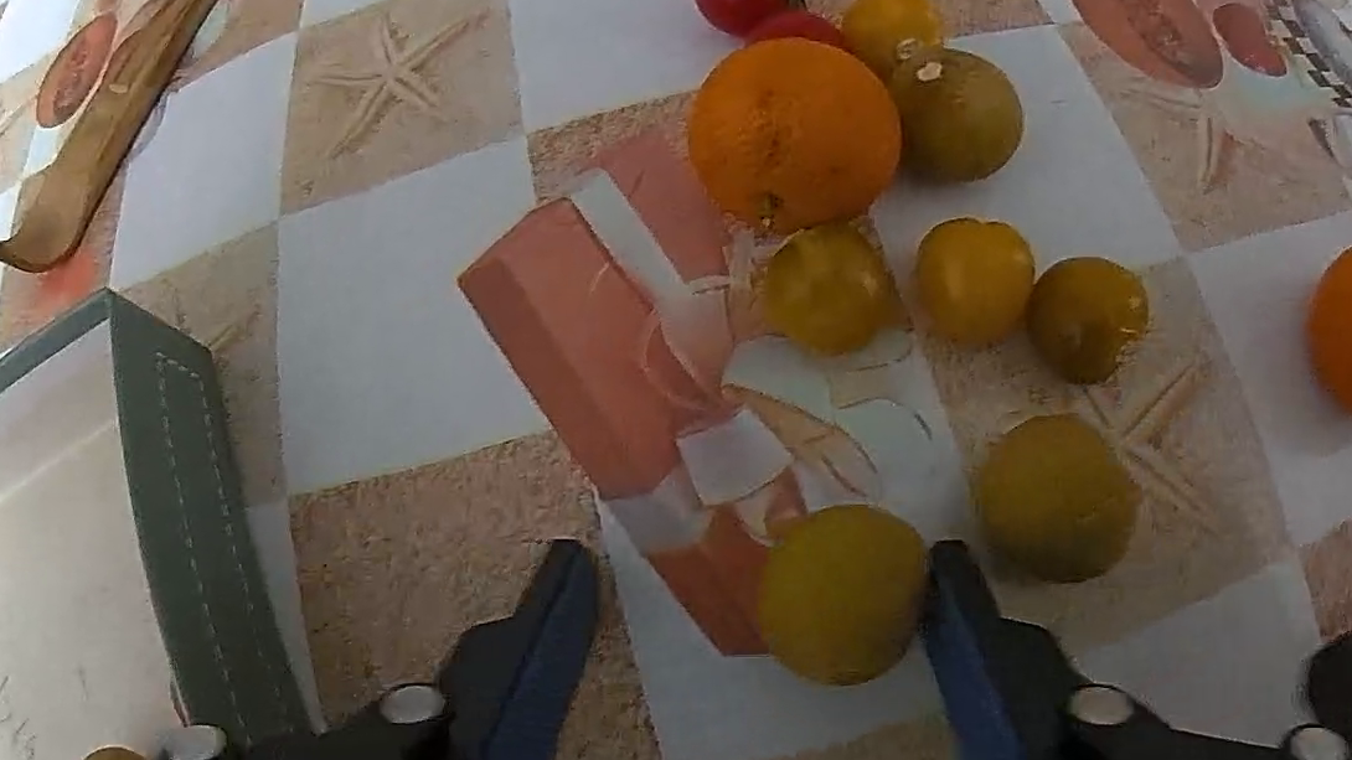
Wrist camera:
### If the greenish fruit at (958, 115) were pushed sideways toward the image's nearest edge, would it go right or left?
right

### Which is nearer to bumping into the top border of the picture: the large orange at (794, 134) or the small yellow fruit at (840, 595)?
the large orange

